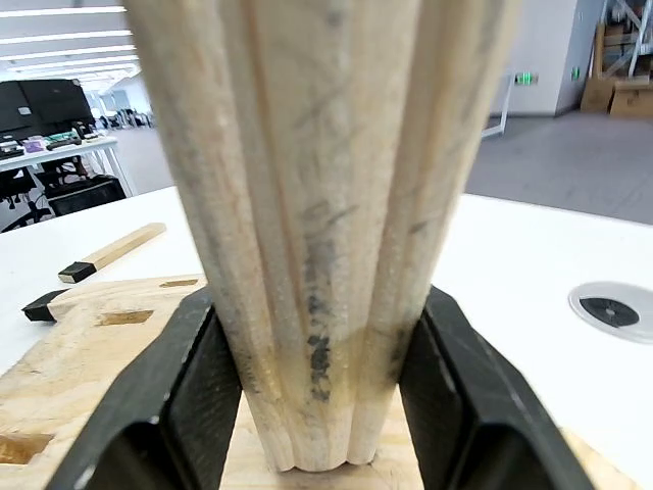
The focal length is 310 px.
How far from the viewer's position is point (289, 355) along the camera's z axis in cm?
7.0

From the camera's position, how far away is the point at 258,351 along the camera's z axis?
6.9cm

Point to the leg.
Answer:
(317, 204)

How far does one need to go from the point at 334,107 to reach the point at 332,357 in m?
0.055

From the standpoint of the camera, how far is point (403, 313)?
0.211ft

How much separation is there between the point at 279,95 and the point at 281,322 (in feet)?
0.152

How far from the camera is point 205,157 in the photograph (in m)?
0.068

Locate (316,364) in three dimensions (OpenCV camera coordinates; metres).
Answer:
(-0.001, 0.023, 0.071)

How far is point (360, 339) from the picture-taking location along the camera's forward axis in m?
0.068

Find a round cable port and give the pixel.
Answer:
(612, 307)

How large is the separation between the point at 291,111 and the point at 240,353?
2.07 inches

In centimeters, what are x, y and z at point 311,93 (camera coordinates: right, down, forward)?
(-0.2, -3.6, 6.5)

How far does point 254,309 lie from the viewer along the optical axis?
0.064 metres

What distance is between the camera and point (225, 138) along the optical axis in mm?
68

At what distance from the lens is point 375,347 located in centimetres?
6.9
